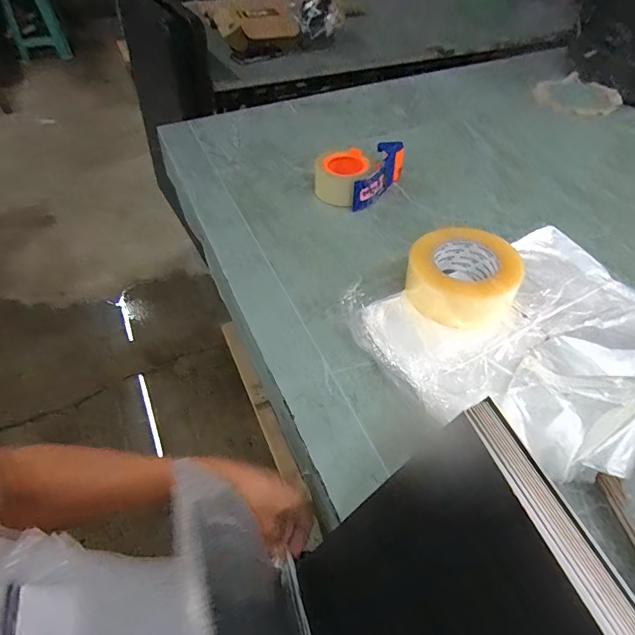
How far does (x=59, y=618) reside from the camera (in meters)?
0.202

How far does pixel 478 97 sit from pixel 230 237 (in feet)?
2.161

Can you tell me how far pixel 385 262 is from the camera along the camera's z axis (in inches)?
24.46

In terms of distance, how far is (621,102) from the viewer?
3.325 ft

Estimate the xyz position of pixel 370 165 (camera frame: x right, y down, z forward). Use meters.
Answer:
(0.091, -0.260, 0.731)

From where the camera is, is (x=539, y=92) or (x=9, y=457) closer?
(x=9, y=457)

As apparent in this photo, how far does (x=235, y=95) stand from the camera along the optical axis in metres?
1.527

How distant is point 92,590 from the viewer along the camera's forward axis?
22.4 centimetres

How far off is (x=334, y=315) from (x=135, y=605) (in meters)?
0.371

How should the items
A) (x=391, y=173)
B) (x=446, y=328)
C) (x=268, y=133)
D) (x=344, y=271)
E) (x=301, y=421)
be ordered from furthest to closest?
1. (x=268, y=133)
2. (x=391, y=173)
3. (x=344, y=271)
4. (x=446, y=328)
5. (x=301, y=421)

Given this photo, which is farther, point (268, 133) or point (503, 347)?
point (268, 133)

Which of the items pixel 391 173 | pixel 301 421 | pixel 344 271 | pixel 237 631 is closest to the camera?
pixel 237 631

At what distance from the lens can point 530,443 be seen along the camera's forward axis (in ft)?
1.360

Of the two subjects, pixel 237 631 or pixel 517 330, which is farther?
pixel 517 330

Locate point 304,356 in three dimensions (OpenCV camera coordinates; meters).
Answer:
(-0.016, 0.047, 0.511)

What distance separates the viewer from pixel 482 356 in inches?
19.12

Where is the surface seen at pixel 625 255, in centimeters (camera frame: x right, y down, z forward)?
(47.0, -9.4, 65.0)

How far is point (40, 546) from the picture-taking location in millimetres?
202

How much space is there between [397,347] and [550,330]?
186mm

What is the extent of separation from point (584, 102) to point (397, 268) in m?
0.781

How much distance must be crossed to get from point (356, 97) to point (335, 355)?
76.9 cm

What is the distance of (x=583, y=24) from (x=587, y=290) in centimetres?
87.4

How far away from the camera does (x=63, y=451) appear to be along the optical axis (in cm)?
38.2
